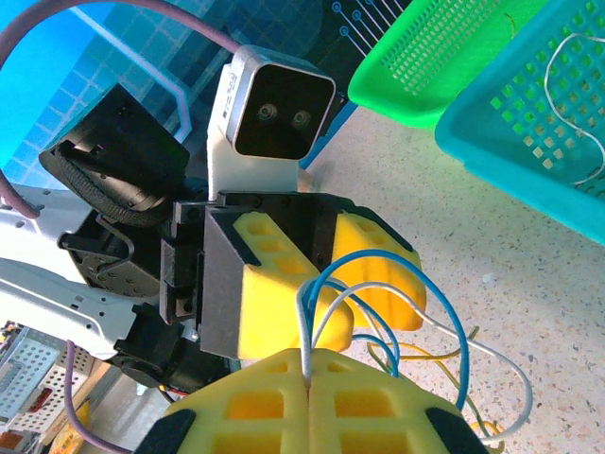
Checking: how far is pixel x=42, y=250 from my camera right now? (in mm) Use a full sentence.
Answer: In this image, the depth of pixel x=42, y=250 is roughly 276 mm.
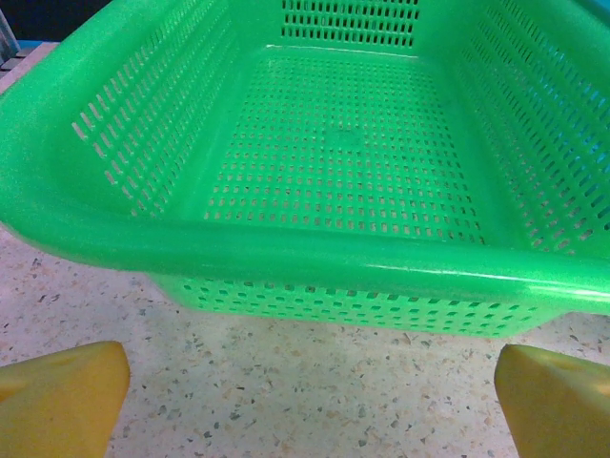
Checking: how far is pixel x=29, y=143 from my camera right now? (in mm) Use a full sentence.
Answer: In this image, the depth of pixel x=29, y=143 is roughly 118 mm.
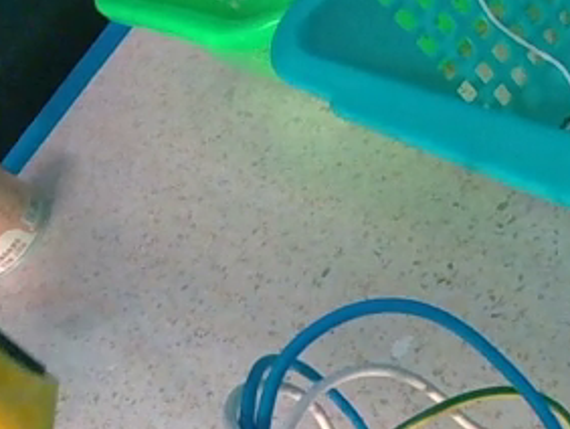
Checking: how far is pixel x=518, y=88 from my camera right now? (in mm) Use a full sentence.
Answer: In this image, the depth of pixel x=518, y=88 is roughly 332 mm.
